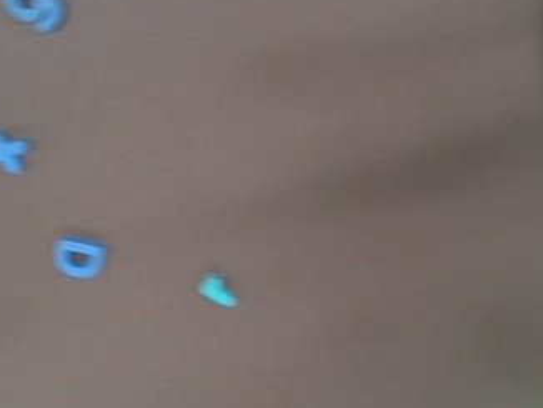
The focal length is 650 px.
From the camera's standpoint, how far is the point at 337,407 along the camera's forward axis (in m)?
0.543

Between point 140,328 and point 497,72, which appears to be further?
point 140,328

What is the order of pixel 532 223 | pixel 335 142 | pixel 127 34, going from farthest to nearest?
pixel 532 223
pixel 335 142
pixel 127 34

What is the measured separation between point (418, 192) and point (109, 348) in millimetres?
267

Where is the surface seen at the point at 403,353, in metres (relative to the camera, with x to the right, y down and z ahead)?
(0.108, 0.123, 0.524)

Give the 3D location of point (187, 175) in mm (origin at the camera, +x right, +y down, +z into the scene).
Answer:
(-59, -20, 450)

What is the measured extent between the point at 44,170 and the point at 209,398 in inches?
9.03

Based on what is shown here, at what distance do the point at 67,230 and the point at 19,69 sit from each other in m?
0.117

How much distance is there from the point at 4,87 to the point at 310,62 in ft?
0.655

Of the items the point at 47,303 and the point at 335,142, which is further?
the point at 47,303

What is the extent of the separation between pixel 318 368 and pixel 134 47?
290 millimetres

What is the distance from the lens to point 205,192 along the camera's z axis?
0.456 m

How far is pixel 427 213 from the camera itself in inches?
18.65

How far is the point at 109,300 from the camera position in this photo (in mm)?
487

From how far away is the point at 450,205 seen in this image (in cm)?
47.2

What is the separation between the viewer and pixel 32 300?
0.482 meters

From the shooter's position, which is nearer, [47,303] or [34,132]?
[34,132]

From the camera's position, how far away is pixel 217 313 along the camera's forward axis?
1.631 feet

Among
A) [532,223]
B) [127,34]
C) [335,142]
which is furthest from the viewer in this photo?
[532,223]

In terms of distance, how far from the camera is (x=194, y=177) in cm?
45.1

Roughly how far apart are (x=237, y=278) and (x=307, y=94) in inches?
5.87

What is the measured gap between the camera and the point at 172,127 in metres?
0.436

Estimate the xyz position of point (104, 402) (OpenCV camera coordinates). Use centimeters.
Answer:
(-13.8, 16.3, 52.4)
